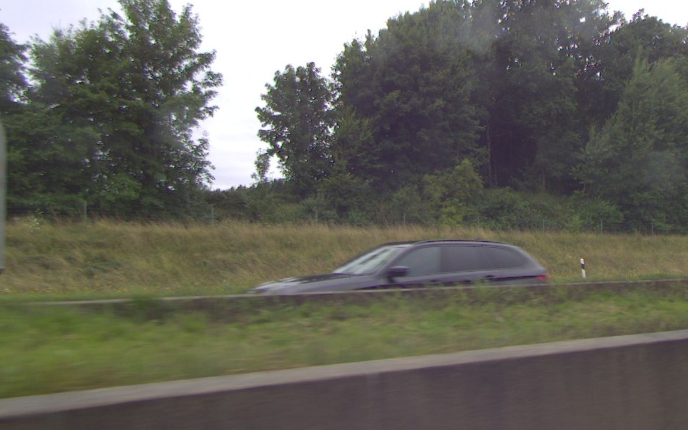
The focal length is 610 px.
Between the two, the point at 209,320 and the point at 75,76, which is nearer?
the point at 209,320

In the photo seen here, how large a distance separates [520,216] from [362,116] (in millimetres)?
14725

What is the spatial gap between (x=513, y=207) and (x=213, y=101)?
79.2 ft

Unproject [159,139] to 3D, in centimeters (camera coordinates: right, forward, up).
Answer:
(-1083, 3815, 430)

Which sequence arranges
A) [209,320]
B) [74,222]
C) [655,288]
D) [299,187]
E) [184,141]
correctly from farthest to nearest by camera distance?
[299,187], [184,141], [74,222], [655,288], [209,320]

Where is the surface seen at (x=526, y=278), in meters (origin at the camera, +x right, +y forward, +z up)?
(1.92, 6.25, -0.64)

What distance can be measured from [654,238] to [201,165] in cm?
2965

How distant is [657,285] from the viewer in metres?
6.51

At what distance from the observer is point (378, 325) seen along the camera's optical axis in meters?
4.26

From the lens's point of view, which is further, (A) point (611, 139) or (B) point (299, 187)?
(A) point (611, 139)

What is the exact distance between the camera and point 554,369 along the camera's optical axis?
2.88 meters

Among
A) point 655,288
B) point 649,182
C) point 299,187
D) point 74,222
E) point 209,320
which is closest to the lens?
point 209,320

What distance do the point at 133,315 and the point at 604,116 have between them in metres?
56.1

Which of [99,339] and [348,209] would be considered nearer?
[99,339]

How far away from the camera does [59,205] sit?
13.4 meters

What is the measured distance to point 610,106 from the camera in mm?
60801

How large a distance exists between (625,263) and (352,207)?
36253 mm

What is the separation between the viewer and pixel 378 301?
525 cm

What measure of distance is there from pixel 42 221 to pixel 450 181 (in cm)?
3764

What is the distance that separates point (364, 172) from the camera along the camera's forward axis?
4837cm

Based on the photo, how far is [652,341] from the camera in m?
3.20

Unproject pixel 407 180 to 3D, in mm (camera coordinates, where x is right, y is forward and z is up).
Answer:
(5303, 49794, 2712)

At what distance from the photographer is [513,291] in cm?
579
